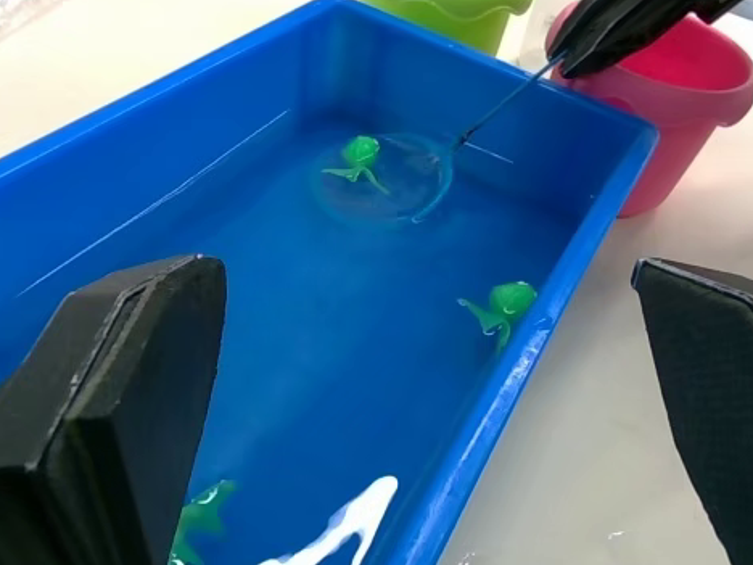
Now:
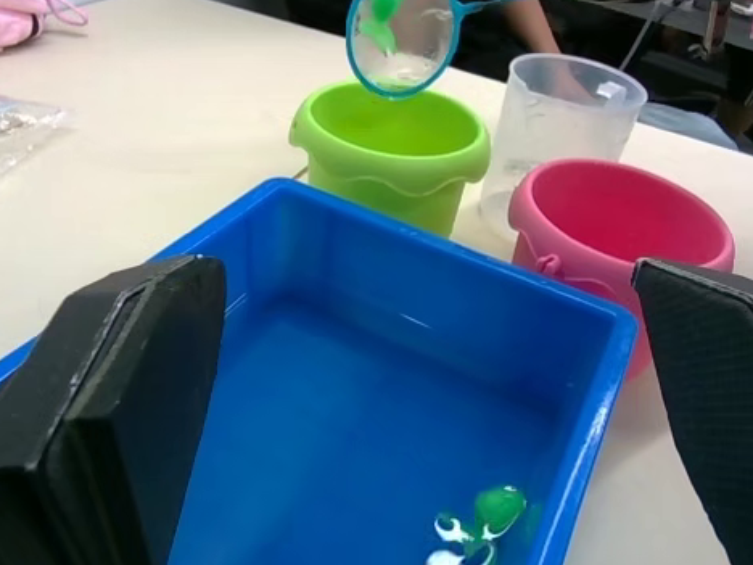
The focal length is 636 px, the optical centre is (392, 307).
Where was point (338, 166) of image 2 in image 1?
out of view
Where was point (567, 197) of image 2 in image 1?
hidden
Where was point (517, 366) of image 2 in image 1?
[546, 178]
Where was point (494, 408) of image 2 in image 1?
[523, 219]
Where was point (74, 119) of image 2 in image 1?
out of view
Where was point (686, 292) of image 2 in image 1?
on the gripper
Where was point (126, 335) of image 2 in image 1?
on the gripper
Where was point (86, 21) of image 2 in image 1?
out of view
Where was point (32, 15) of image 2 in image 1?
out of view
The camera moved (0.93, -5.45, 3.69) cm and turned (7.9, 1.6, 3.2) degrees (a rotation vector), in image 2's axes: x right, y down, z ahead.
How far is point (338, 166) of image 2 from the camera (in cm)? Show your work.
Match in image 1: out of view, so can't triangulate
Estimated depth ≈ 34.2 cm
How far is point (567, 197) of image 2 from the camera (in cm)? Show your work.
Match in image 1: hidden, so can't triangulate
Estimated depth ≈ 37.5 cm
